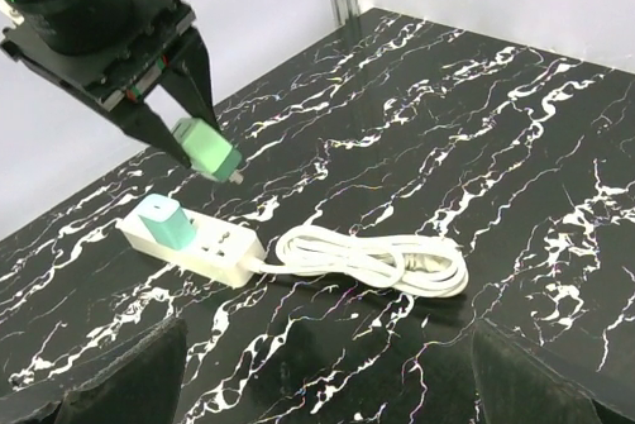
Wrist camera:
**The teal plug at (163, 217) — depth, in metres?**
The camera is 0.446 metres from the teal plug at (163, 217).

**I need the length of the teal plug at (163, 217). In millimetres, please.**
It's 57 millimetres long.

